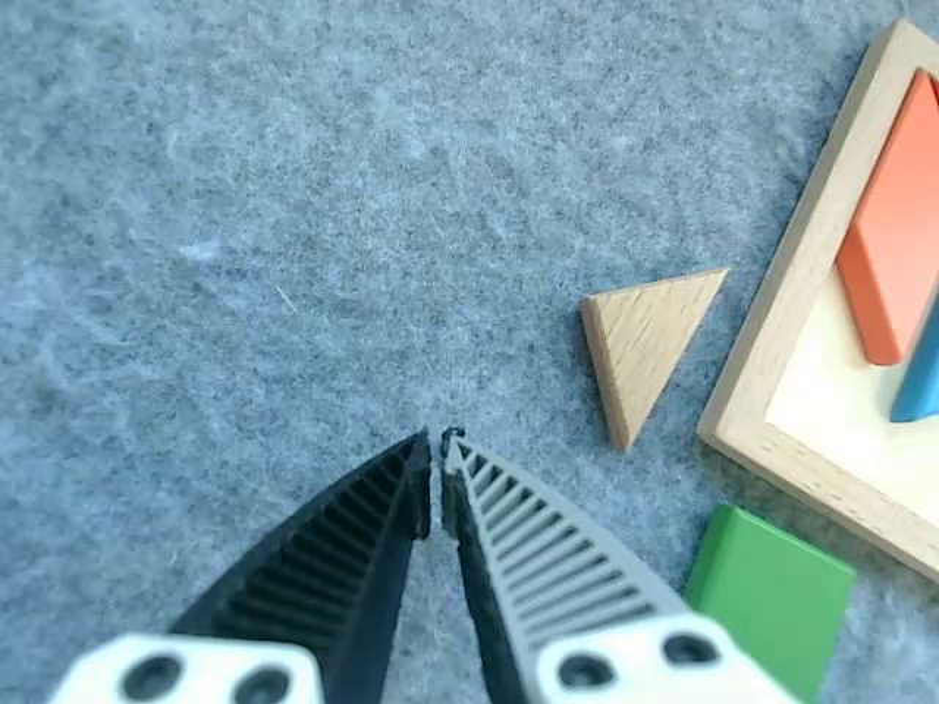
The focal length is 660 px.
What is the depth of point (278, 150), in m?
0.139
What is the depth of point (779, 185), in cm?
16.3
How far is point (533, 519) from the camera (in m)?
0.100
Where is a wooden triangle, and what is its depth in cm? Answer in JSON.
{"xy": [640, 326], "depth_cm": 14.2}
